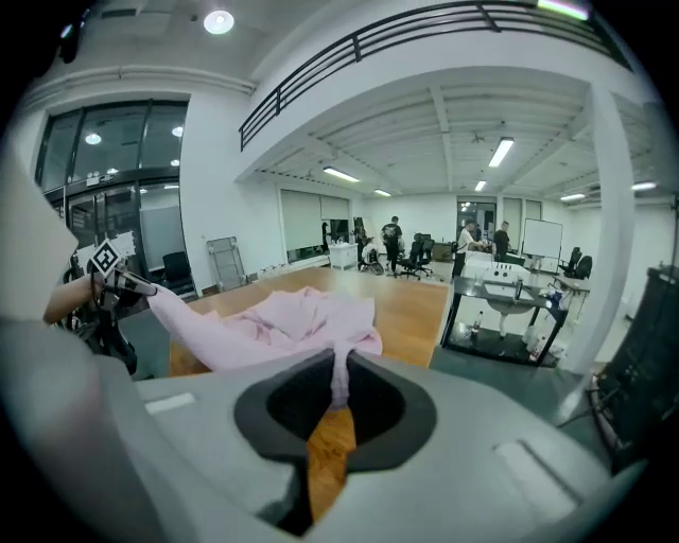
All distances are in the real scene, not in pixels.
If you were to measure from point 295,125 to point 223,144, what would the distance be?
2416mm

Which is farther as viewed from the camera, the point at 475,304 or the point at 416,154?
the point at 416,154

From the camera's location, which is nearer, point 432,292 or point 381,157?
point 432,292

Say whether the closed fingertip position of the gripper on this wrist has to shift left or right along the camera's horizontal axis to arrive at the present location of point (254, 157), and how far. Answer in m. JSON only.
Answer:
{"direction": "left", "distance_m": 1.531}

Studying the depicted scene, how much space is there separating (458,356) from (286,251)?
4.480 m

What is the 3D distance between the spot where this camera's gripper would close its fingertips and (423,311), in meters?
0.529

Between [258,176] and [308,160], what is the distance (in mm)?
1345

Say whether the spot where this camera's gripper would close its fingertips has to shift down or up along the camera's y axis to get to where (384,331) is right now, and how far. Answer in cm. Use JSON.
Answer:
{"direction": "down", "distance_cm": 12.1}

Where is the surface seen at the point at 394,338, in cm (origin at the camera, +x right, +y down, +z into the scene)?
(14.6, 18.4, 41.0)

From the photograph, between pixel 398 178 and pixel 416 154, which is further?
pixel 398 178

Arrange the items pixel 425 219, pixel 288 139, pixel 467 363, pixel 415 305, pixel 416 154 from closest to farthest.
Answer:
1. pixel 415 305
2. pixel 467 363
3. pixel 288 139
4. pixel 416 154
5. pixel 425 219

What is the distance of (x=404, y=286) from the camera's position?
76.3 cm

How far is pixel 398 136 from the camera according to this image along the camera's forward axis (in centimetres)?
209.7

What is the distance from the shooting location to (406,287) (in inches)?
29.37

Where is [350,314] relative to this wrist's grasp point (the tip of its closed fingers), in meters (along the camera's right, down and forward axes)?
(0.038, 0.085, 0.401)

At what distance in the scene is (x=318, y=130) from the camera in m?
1.985

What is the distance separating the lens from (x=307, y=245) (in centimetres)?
519.4

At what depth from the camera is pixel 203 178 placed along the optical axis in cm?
240.1

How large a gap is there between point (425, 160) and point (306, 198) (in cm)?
361.5

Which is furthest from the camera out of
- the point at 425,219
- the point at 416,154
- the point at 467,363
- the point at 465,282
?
the point at 425,219

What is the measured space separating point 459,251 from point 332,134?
3437mm

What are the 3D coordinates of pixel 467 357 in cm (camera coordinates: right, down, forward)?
(110.1, 75.1, 107.6)

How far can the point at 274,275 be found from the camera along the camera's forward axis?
395.9cm

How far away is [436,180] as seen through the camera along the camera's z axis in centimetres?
418.3

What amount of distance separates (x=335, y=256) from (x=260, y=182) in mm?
2961

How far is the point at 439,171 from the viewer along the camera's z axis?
11.292ft

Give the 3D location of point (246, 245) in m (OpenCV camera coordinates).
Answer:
(-2.242, -0.631, 3.447)
